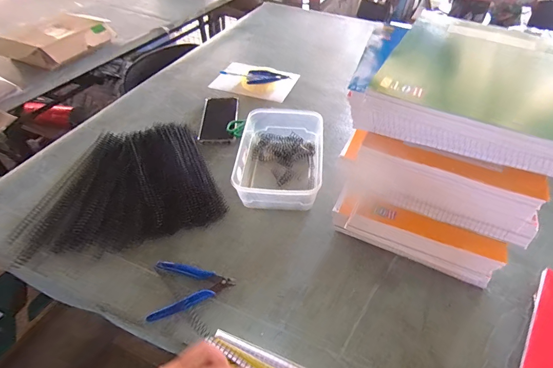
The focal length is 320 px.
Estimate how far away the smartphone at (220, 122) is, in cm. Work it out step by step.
Edges: (218, 97), (218, 143)
Physical span parallel to the image plane ≈ 10.7 cm
Span in pixels = 143 - 97 = 46 px
Distance = focal length × physical span / span in pixels = 320 × 10.7 / 46 = 74.4 cm
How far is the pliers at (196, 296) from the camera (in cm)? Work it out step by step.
Edges: (146, 321), (234, 282)
Physical span parallel to the image plane ≈ 14.2 cm
Span in pixels = √((234 - 146)² + (321 - 282)²) = 96 px
Distance = focal length × physical span / span in pixels = 320 × 14.2 / 96 = 47.3 cm
